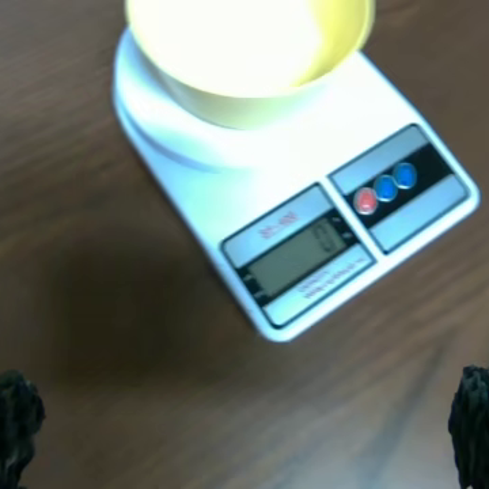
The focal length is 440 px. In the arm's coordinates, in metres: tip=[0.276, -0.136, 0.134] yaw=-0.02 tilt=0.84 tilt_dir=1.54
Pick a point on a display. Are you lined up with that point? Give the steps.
Display: at (317, 243)
Where the gripper would land, going straight down: (242, 413)
Offset right in the image: about 0.039 m
Offset up in the image: about 0.086 m
Image right, in the arm's axes = (cos(yaw), sin(yaw)) = (cos(-0.02), sin(-0.02)) = (1.000, -0.020)
Image up, in the arm's axes = (-sin(yaw), cos(yaw)) = (0.020, 1.000)
Move = offset right * image right + offset up * image up = 0.039 * (1.000, -0.020) + 0.086 * (0.020, 1.000) = (0.041, 0.085) m
Target = tip + move = (0.276, -0.136) + (0.041, 0.085) = (0.317, -0.051) m
Distance to move = sqrt(0.041^2 + 0.085^2) = 0.094 m
Lined up (within 0.02 m)? 0.094 >= 0.02, so no
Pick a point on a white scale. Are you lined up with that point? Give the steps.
White scale: at (314, 197)
Where the gripper would land, going straight down: (242, 413)
Offset right in the image: about 0.039 m
Offset up in the image: about 0.112 m
Image right, in the arm's axes = (cos(yaw), sin(yaw)) = (cos(-0.02), sin(-0.02)) = (1.000, -0.020)
Image up, in the arm's axes = (-sin(yaw), cos(yaw)) = (0.020, 1.000)
Move = offset right * image right + offset up * image up = 0.039 * (1.000, -0.020) + 0.112 * (0.020, 1.000) = (0.041, 0.111) m
Target = tip + move = (0.276, -0.136) + (0.041, 0.111) = (0.317, -0.025) m
Distance to move = sqrt(0.041^2 + 0.111^2) = 0.118 m
Lined up (within 0.02 m)? 0.118 >= 0.02, so no
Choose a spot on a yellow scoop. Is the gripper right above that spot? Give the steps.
Yellow scoop: at (243, 53)
Where the gripper would land, going straight down: (242, 413)
Offset right in the image: about -0.001 m
Offset up in the image: about 0.188 m
Image right, in the arm's axes = (cos(yaw), sin(yaw)) = (cos(-0.02), sin(-0.02)) = (1.000, -0.020)
Image up, in the arm's axes = (-sin(yaw), cos(yaw)) = (0.020, 1.000)
Move = offset right * image right + offset up * image up = -0.001 * (1.000, -0.020) + 0.188 * (0.020, 1.000) = (0.003, 0.188) m
Target = tip + move = (0.276, -0.136) + (0.003, 0.188) = (0.279, 0.052) m
Distance to move = sqrt(0.003^2 + 0.188^2) = 0.188 m
Lined up (within 0.02 m)? 0.188 >= 0.02, so no
